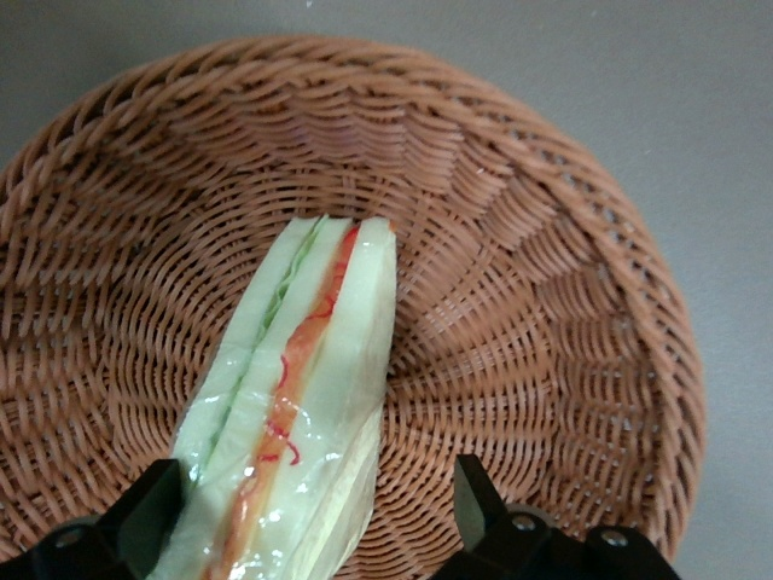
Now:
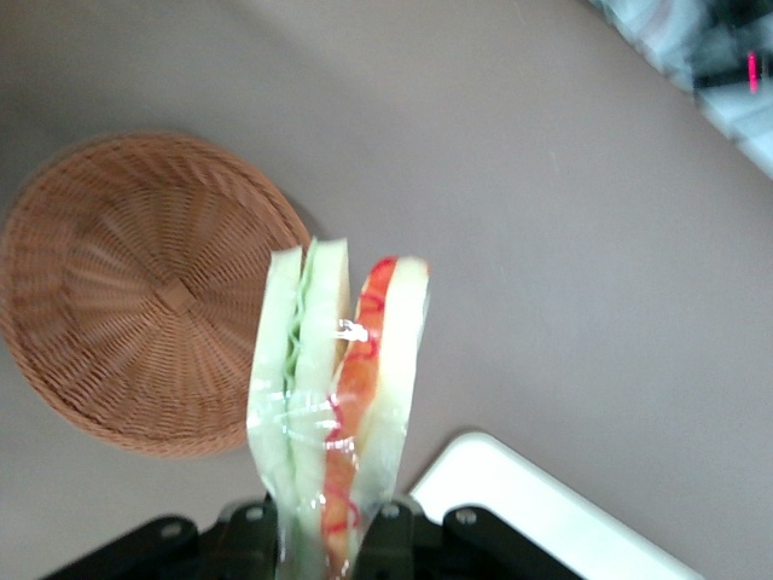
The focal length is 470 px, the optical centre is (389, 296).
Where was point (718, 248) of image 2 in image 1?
out of view
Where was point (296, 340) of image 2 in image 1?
moved
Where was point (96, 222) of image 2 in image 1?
[172, 244]
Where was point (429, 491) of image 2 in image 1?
out of view
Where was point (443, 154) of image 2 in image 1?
out of view
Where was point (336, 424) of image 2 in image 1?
moved
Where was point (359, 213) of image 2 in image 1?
[733, 284]
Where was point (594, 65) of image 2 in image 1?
out of view
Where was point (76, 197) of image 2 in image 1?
[140, 189]
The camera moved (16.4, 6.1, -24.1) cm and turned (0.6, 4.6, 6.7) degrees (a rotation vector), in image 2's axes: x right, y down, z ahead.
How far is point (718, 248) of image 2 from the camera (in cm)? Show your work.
Match in image 1: out of view, so can't triangulate
Depth by eye ~ 47.3 cm
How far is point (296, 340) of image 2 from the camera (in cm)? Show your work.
Match in image 1: it moved, so can't triangulate
Depth by eye ~ 12.6 cm
